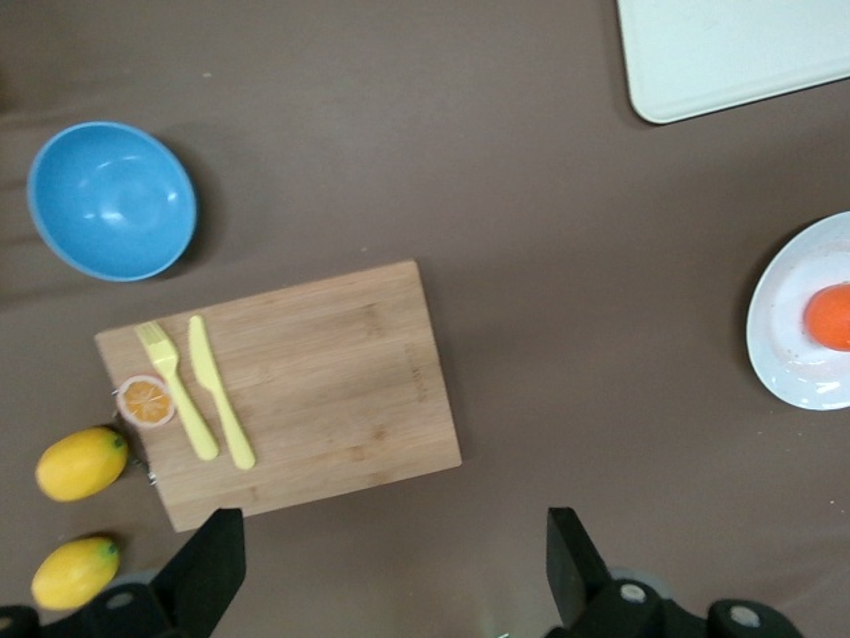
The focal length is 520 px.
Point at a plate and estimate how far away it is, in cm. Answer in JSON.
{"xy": [797, 360], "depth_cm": 59.1}
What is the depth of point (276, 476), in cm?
56.5
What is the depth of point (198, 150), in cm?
48.8
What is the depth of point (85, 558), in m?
0.54
